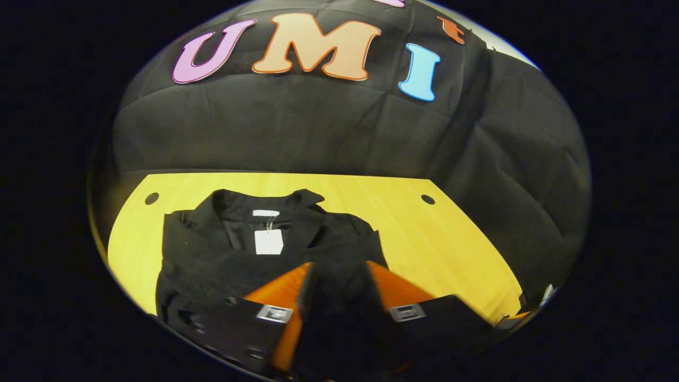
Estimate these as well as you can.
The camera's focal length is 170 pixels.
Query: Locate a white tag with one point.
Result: (268, 242)
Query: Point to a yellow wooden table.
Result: (440, 249)
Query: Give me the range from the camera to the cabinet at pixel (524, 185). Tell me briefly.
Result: This photo doesn't show any cabinet.
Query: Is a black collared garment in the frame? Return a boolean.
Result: True
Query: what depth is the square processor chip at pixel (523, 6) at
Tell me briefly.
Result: This photo doesn't show any square processor chip.
